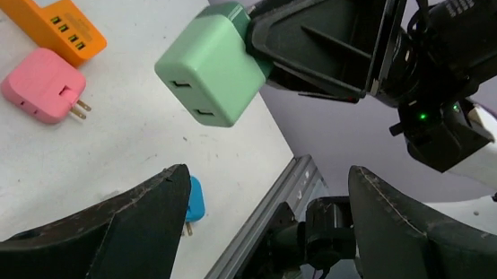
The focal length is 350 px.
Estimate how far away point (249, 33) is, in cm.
15.8
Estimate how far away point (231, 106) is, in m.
0.16
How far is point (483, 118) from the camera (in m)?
0.33
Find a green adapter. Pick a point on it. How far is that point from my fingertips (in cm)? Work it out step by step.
Where the fingertips would meet: pixel (267, 173), depth ≈ 14.9 cm
Green adapter: pixel (213, 65), depth ≈ 14.7 cm
Ahead = object depth - fingertip depth = 14.7 - 14.9 = -0.2 cm
Right of the fingertips ≈ -2.2 cm
Down from the fingertips ≈ -4.5 cm
Distance = √(ahead² + right² + down²) = √((-0.2)² + (-2.2)² + (-4.5)²) = 5.0 cm
